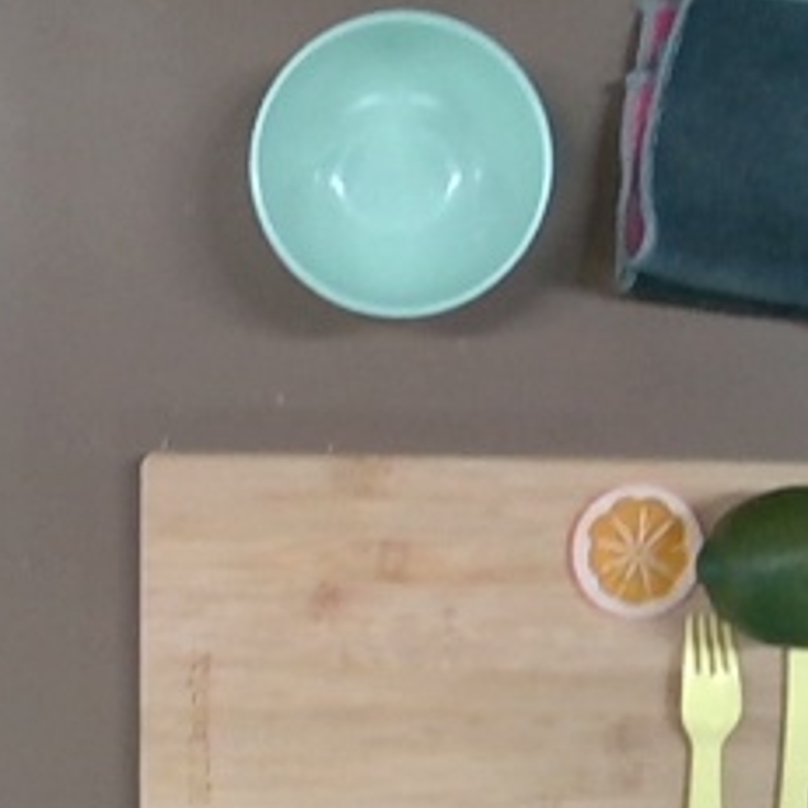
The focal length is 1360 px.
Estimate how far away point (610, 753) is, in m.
0.59
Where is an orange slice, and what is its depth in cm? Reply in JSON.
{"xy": [634, 540], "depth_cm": 57.9}
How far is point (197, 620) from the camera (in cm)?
59.1
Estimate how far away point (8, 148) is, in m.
0.59
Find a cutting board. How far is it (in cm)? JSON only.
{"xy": [404, 736], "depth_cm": 59.2}
